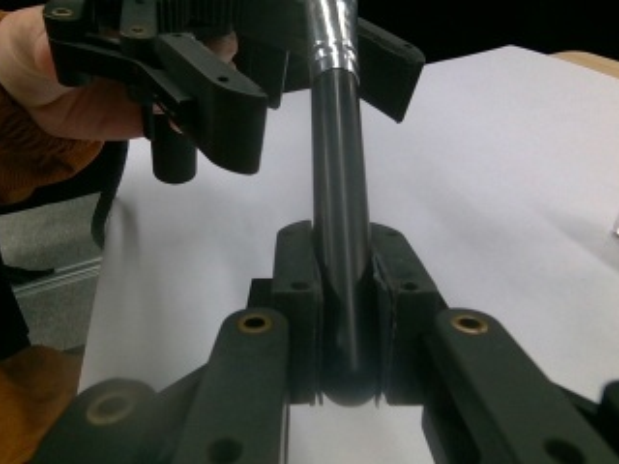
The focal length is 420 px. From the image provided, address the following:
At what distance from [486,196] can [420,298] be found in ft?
0.818

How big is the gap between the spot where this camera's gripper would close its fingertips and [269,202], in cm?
21.2

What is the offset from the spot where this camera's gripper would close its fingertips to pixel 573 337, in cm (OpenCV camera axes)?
(11.9, 4.2, 8.8)

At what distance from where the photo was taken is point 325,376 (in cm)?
8.0

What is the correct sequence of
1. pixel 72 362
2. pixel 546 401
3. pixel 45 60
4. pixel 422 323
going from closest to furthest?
pixel 546 401
pixel 422 323
pixel 45 60
pixel 72 362

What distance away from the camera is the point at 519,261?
0.798ft

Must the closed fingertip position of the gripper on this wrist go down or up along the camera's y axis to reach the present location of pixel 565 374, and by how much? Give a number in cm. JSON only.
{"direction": "down", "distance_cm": 5.5}

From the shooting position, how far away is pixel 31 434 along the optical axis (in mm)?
244

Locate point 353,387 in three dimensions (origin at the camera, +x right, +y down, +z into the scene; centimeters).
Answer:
(0.8, 2.9, 7.7)

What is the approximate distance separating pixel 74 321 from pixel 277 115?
1023 mm

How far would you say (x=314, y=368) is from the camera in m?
0.076

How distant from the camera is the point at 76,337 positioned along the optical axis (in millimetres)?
1114

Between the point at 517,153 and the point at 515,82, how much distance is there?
0.522 ft

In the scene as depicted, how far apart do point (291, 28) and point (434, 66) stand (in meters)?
0.399

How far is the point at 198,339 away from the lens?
0.222 m

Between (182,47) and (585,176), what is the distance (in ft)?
0.987

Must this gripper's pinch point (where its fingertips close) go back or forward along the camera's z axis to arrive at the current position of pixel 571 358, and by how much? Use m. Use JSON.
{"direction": "forward", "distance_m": 0.080}

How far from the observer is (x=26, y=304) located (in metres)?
1.238

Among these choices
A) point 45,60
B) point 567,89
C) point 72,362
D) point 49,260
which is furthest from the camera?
point 49,260

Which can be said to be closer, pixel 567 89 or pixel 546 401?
pixel 546 401

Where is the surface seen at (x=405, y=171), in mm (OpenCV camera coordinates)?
(76, -48, 334)

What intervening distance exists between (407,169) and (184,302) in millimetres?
198

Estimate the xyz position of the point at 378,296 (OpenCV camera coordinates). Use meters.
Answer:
(0.013, 0.012, 0.081)

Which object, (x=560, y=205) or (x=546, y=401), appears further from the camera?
(x=560, y=205)

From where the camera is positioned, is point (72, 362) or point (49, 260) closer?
point (72, 362)

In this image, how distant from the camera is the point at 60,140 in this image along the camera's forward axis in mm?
245

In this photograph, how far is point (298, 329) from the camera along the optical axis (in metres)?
0.076
